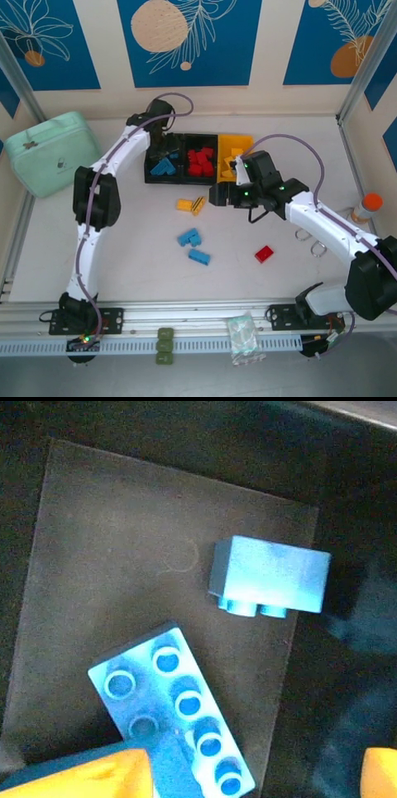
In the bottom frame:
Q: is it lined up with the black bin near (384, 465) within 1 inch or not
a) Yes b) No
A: b) No
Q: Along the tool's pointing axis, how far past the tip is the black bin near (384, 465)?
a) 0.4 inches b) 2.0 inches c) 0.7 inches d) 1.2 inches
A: b) 2.0 inches
